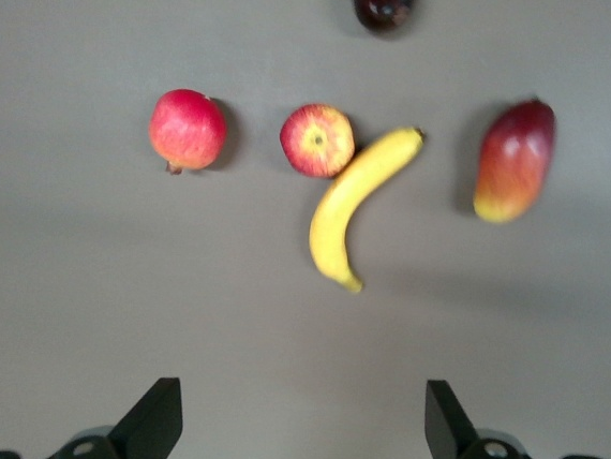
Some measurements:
Question: Planning a pinch grasp on the apple near 317,138: how wide is it? Answer in centimeters. Roughly is fine. Format: JSON
Answer: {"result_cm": 7}

Question: how far away is the dark red fruit near 384,4 from the banana near 379,160
Answer in centimeters. Roughly is fine. Format: JSON
Answer: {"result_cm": 14}

Question: What depth would a depth sensor at the camera report for the dark red fruit near 384,4? Answer in centimeters. Roughly is fine. Format: JSON
Answer: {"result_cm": 38}

